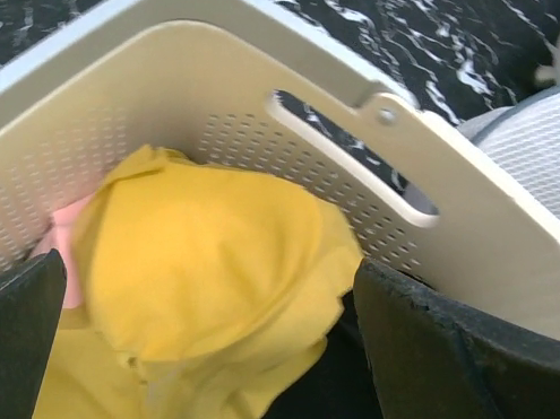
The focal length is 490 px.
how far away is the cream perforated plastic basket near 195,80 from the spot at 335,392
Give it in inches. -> 7.2in
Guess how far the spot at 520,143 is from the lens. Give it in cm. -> 29.8cm
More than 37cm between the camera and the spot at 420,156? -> no
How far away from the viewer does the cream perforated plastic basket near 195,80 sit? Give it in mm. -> 278mm
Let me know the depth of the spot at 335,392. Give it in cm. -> 24.2cm
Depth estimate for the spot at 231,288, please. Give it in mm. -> 232mm
